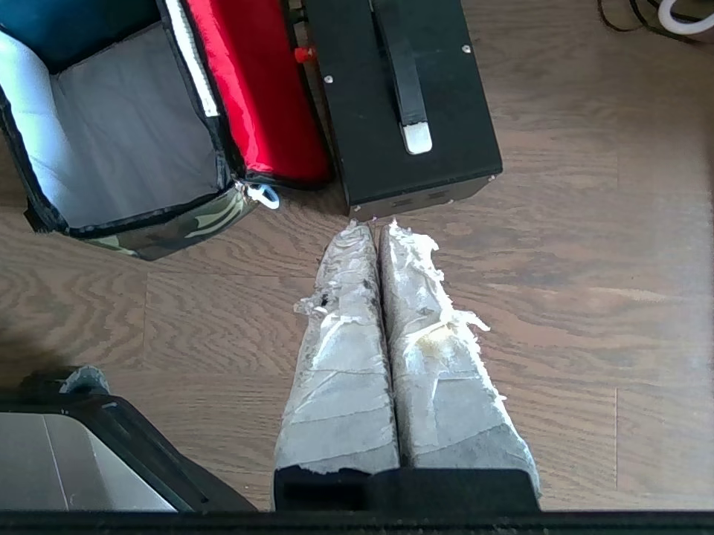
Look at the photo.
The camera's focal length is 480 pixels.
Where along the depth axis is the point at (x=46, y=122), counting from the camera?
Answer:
21 inches
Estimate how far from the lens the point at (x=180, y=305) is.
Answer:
24 inches
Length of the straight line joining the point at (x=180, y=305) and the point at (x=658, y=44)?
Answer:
29 inches
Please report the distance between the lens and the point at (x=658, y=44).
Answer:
26 inches
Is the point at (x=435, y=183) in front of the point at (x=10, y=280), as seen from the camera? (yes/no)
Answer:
Yes
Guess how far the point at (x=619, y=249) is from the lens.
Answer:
25 inches
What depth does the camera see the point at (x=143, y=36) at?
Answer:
25 inches
